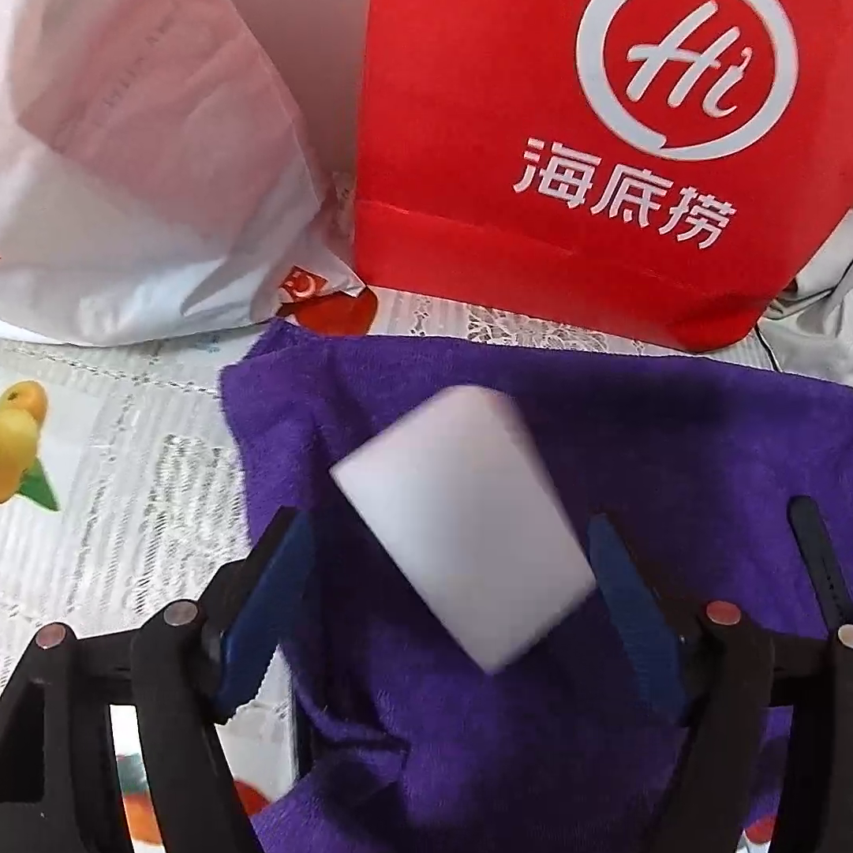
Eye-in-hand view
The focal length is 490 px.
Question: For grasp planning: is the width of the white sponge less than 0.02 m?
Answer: Nope

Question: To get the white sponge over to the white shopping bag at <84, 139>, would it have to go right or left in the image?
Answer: Left

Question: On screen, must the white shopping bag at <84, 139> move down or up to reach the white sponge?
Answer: Down

